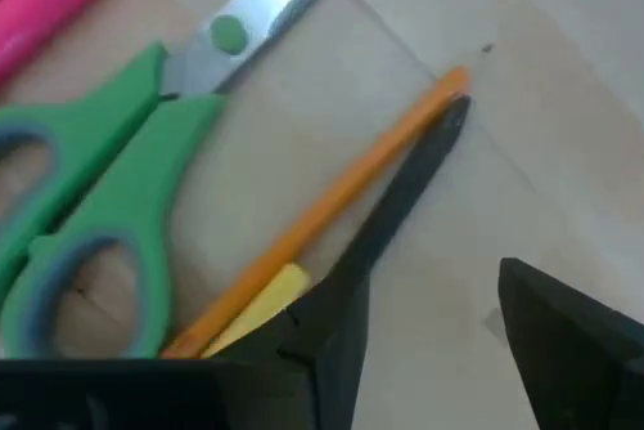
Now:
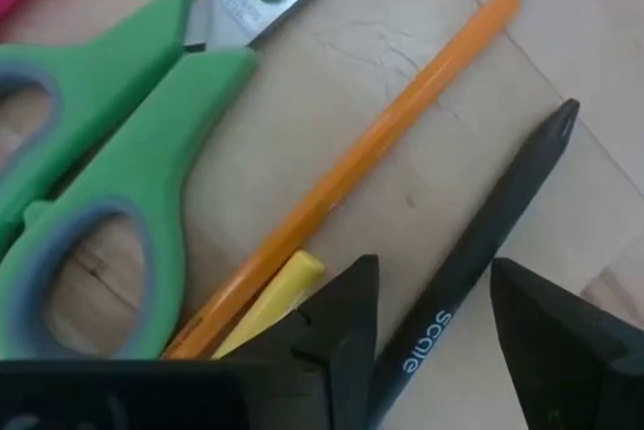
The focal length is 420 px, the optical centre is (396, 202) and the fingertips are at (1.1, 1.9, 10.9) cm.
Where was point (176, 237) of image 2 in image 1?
[163, 259]
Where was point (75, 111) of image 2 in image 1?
[70, 159]
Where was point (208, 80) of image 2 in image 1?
[183, 123]
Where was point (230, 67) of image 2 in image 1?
[202, 111]
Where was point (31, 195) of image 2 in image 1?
[34, 231]
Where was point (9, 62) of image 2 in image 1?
[9, 122]
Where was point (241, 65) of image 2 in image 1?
[210, 108]
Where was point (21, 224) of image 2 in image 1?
[25, 257]
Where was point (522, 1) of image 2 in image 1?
[472, 78]
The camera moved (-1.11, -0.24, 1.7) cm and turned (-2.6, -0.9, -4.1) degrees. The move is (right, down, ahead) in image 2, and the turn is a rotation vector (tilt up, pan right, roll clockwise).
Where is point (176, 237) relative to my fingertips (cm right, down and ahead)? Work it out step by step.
Match in image 1: (163, 259)
Lens distortion: small
Corrected for the turn = (163, 259) rotated by (2.6, 0.9, 4.1) degrees = (170, 223)
Shift in y = 223 − 237 = -14 px
Pixels from centre = 223 − 202 = 21 px
Depth = (focal length × move down − pixels from centre × move ahead) ÷ shift = (420 × (-0.24) − 21 × 1.7) ÷ (-14) = (-100.8 − 35.7) ÷ (-14) = -136.5 ÷ (-14) = 9.8 cm
Right of the camera = (x − centre x) × depth ÷ focal length = (176 − 396) × 9.8 ÷ 420 = -5.1 cm
Down from the camera = (y − centre y) × depth ÷ focal length = (237 − 202) × 9.8 ÷ 420 = 0.8 cm
Offset = (right, down, depth) − fingertips = (-5.1, 0.8, 9.8) − (1.1, 1.9, 10.9) = (-6.2, -1.1, -1.1) cm
Between the fingers? no
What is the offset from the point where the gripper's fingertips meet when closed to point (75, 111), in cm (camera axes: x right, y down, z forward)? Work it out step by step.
Match in image 1: (70, 159)
Lens distortion: small
Corrected for the turn = (70, 159) rotated by (2.6, 0.9, 4.1) degrees = (83, 117)
Shift in x = 83 − 75 = 8 px, too small to triangulate
Depth ≈ 9.0 cm
Right of the camera = (x − centre x) × depth ÷ focal length = (75 − 396) × 9.0 ÷ 420 = -6.9 cm
Down from the camera = (y − centre y) × depth ÷ focal length = (111 − 202) × 9.0 ÷ 420 = -1.9 cm
Offset = (right, down, depth) − fingertips = (-6.9, -1.9, 9.0) − (1.1, 1.9, 10.9) = (-8.0, -3.8, -1.9) cm
Between the fingers? no
